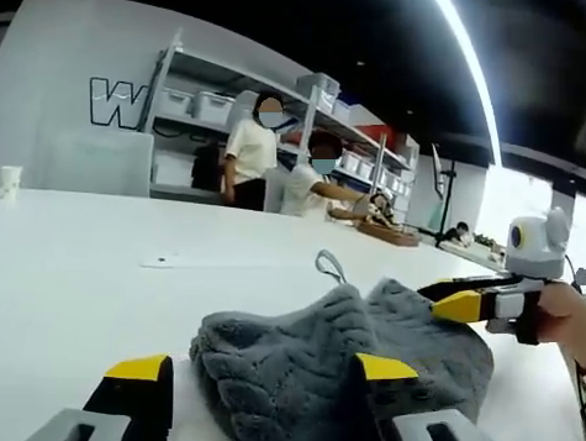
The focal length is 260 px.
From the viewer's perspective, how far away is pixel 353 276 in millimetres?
485

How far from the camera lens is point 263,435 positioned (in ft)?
0.245

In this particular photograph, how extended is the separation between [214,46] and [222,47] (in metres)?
0.106

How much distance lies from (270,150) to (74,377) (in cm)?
198.4

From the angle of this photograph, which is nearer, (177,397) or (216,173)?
(177,397)

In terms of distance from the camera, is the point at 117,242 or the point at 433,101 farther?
the point at 433,101

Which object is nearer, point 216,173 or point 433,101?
point 216,173

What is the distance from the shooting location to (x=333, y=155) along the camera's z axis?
1.680 metres

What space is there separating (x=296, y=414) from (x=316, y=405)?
12 millimetres

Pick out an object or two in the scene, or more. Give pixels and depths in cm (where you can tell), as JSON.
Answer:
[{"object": "wide white table", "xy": [19, 281]}, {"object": "towel", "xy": [339, 355], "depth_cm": 12.9}]

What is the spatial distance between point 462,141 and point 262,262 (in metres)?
5.450

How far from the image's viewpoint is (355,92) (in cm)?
364.7

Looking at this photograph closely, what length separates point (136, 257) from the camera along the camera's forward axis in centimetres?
30.1

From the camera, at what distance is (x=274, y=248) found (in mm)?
540

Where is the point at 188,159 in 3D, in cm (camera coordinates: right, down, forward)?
(-91.9, -55.6, 216.1)

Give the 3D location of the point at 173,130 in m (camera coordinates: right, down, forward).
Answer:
(-1.149, -0.919, 2.286)

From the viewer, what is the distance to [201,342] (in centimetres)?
12.1

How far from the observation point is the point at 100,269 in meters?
0.236
